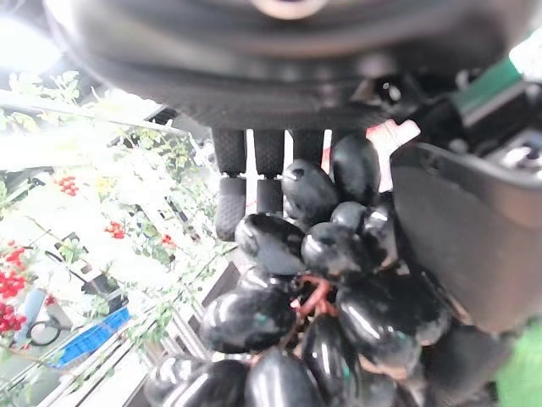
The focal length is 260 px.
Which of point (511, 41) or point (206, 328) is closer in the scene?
point (511, 41)

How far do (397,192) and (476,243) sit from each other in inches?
0.90

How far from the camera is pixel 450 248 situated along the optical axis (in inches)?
2.49

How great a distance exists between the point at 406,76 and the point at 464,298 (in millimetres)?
56

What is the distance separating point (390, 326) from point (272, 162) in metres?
0.096

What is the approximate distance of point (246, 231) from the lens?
9.0cm

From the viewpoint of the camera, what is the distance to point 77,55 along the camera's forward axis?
49 mm

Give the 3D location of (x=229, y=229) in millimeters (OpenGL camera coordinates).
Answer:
(-27, -9, -132)

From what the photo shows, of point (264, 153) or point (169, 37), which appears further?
point (264, 153)

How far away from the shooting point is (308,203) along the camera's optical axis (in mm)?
98

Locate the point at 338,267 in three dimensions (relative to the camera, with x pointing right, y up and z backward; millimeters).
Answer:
(17, -17, -78)

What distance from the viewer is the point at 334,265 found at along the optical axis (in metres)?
0.078

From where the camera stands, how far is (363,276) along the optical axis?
0.269ft

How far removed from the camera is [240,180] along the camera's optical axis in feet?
0.462

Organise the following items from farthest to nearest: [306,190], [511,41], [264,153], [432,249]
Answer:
1. [264,153]
2. [306,190]
3. [432,249]
4. [511,41]

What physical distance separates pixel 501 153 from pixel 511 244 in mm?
18

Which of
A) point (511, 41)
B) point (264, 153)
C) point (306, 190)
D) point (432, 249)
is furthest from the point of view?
point (264, 153)

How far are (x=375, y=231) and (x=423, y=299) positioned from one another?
25 millimetres

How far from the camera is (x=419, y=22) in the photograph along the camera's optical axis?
4.3 centimetres

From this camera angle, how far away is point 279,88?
5.6 cm

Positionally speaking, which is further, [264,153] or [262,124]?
[264,153]

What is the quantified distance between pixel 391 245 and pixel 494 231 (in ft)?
0.100

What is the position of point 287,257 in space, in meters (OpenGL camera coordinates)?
(0.001, -0.015, -0.086)
